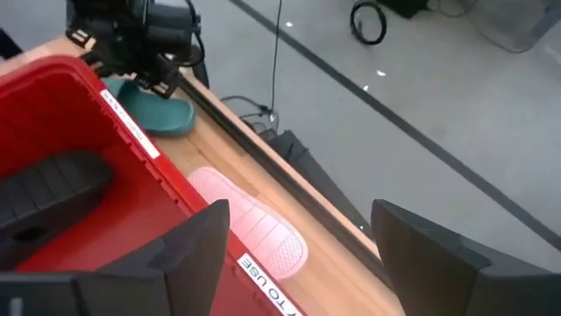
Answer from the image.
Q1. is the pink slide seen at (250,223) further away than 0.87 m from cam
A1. No.

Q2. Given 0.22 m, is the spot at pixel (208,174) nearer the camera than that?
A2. No.

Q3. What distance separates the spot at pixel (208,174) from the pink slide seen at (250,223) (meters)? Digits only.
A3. 0.12

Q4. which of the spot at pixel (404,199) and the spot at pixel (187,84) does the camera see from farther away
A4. spot at pixel (404,199)

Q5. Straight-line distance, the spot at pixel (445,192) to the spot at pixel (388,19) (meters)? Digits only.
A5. 1.32

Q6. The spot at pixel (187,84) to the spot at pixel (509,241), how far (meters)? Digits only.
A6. 1.63

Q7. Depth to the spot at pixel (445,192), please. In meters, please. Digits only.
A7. 1.47

